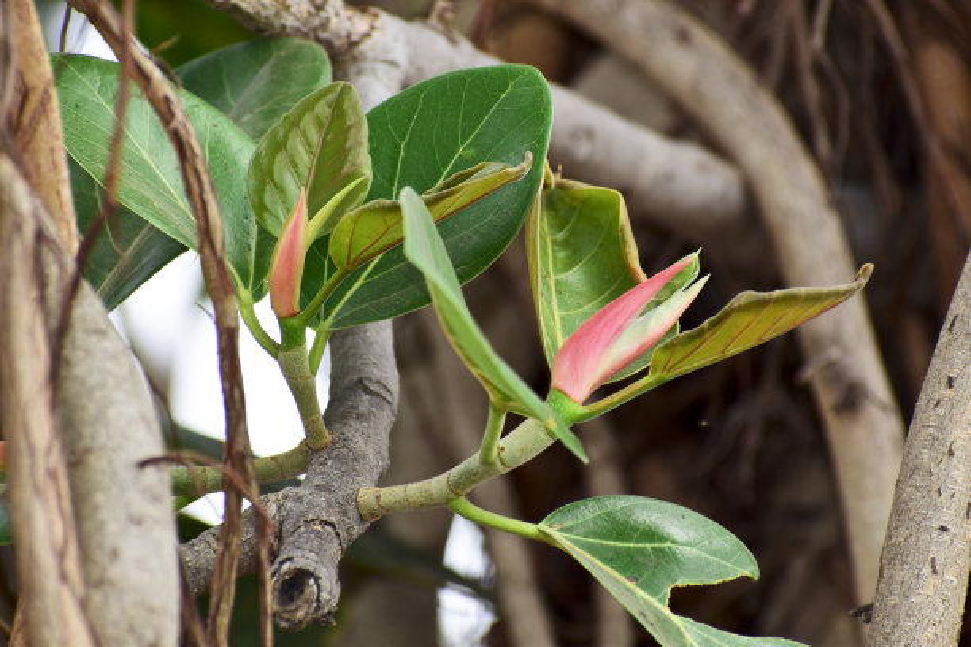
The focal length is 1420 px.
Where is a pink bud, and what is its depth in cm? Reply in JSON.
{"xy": [619, 335], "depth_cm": 61.0}
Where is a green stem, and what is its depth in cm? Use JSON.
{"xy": [457, 474], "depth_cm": 62.6}
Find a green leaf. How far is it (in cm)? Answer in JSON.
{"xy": [467, 327], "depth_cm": 51.1}
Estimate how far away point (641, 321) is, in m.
0.62
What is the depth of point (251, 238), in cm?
70.8
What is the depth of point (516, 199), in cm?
68.2
